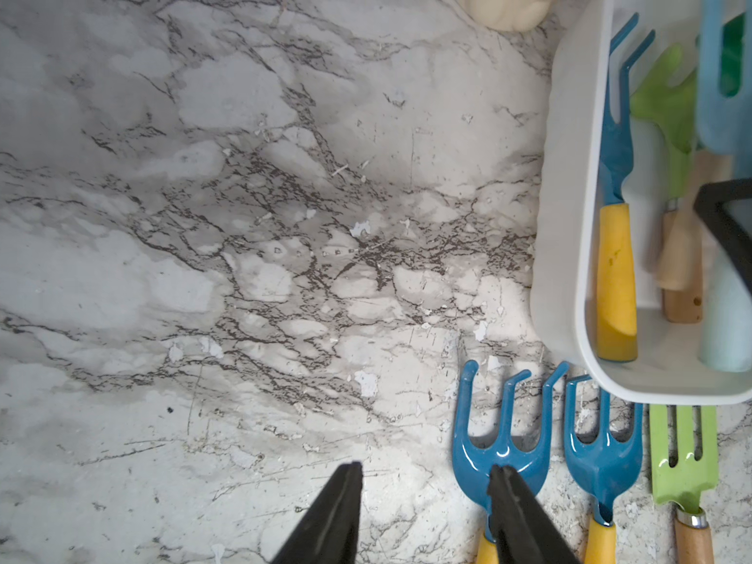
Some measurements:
Prompt: left or right to line up w/ the white storage box at pixel (667, 376)? Answer in JSON.
Response: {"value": "right"}

Prompt: Robot, how far forward along the tool axis is the white storage box at pixel (667, 376) from your fingertips, in mm? No need to be exact. Answer in JSON.
Response: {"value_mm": 104}

